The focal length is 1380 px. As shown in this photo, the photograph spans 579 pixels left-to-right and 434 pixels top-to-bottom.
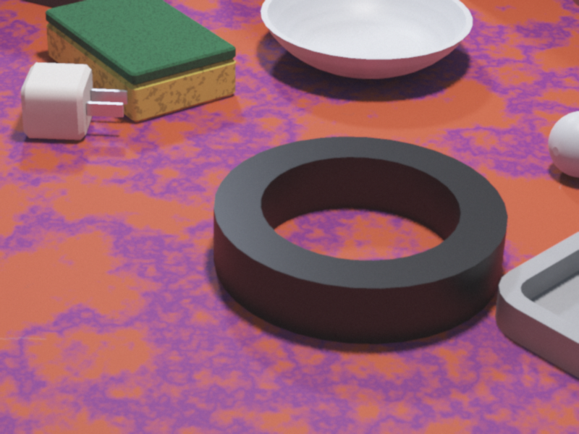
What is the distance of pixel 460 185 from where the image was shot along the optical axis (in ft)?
1.771

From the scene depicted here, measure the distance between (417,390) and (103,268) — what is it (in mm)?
134

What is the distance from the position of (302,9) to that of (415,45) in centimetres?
6.2

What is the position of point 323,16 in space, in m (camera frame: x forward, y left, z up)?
(0.717, -0.017, 0.104)

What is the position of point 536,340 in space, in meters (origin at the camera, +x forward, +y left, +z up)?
(0.485, -0.087, -0.043)

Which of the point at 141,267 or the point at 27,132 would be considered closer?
the point at 141,267

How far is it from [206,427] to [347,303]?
6.9cm

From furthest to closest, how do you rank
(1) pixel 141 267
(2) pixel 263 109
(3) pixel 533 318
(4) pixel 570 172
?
(2) pixel 263 109, (4) pixel 570 172, (1) pixel 141 267, (3) pixel 533 318

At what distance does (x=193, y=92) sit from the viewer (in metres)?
0.638

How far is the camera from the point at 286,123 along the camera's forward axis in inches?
24.89

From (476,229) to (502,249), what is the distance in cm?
1.2

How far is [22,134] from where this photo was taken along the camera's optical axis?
61.6 centimetres

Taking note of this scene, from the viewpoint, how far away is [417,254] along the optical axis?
49.6 centimetres

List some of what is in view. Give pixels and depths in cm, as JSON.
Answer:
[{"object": "bowl", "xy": [368, 33], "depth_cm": 71.1}, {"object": "sponge", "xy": [143, 53], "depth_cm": 63.2}]

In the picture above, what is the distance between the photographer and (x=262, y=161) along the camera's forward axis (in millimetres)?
552

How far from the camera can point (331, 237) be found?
550mm

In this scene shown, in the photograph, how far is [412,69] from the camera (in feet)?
2.150

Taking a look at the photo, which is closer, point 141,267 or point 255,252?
point 255,252
